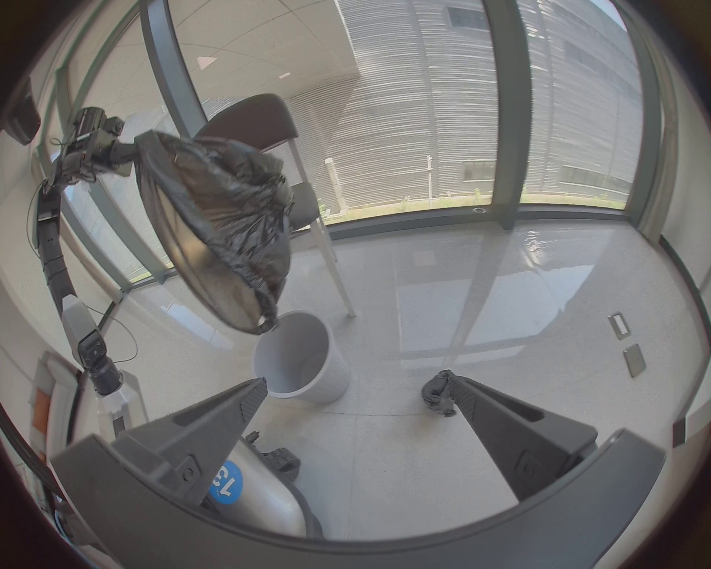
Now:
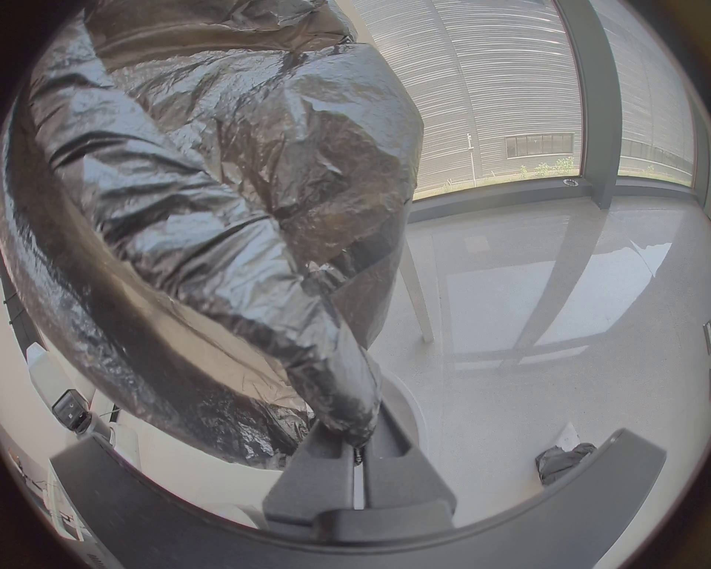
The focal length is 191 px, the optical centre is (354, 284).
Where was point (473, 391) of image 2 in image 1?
[379, 346]
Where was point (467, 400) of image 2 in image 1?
[375, 352]
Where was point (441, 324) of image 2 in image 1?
[362, 306]
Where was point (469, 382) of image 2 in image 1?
[376, 341]
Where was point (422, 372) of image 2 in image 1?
[347, 335]
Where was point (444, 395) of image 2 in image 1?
[360, 349]
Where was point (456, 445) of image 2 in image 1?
[368, 380]
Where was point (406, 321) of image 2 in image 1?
[339, 304]
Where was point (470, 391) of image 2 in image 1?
[377, 346]
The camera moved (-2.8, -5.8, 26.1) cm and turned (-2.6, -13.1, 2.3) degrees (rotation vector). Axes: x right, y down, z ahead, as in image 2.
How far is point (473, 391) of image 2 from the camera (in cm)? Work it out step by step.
Same point in image 1: (379, 346)
Lens distortion: too large to triangulate
Estimated depth ≈ 34.6 cm
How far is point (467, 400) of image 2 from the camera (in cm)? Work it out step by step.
Same point in image 1: (375, 352)
Lens distortion: too large to triangulate
Estimated depth ≈ 34.2 cm
